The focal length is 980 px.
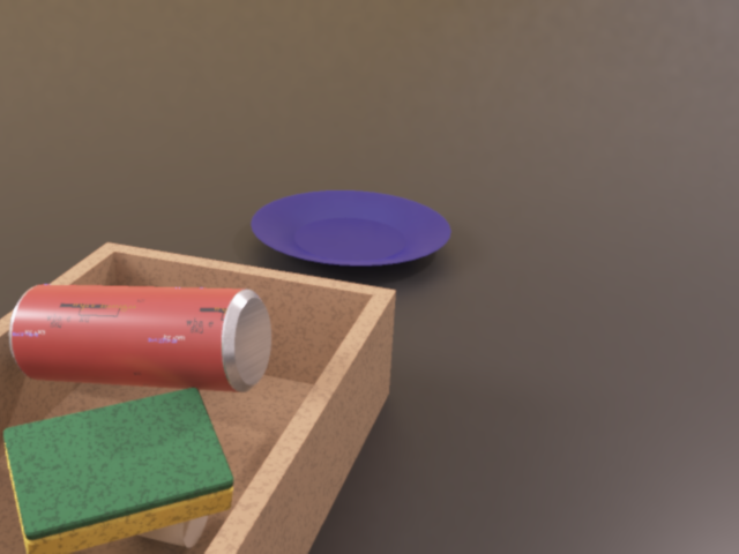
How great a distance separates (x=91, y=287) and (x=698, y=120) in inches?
38.97

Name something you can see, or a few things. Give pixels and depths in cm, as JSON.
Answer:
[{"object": "sponge", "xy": [117, 471], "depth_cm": 45.2}, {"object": "can", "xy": [142, 336], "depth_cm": 49.0}, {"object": "plate", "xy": [350, 227], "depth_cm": 88.6}]

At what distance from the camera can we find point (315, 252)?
0.832 m

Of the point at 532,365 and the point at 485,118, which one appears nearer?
the point at 532,365

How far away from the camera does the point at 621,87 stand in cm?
144.7

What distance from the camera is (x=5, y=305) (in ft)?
2.374

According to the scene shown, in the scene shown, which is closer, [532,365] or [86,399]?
[86,399]

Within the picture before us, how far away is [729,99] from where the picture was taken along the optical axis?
1406mm

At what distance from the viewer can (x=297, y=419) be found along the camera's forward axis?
0.471m

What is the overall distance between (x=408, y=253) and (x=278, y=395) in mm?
237

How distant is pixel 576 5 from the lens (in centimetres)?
211.6

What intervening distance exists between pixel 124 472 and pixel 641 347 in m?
0.408

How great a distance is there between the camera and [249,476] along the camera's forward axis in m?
0.546

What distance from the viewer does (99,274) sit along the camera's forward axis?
2.053 feet

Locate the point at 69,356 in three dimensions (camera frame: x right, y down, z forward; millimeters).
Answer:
(-156, 41, 506)

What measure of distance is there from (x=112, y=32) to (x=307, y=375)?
1.177 meters

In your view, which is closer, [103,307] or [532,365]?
[103,307]

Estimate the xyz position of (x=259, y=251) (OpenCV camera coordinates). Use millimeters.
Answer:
(-95, -22, 838)
